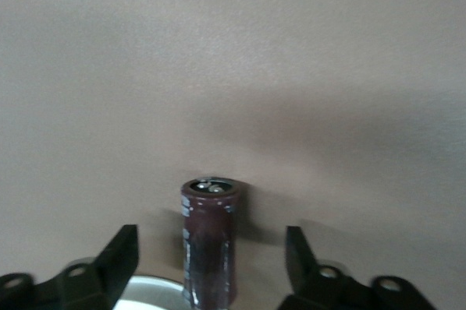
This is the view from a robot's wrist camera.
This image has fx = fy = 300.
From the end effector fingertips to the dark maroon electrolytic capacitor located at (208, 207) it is 1.4 in.
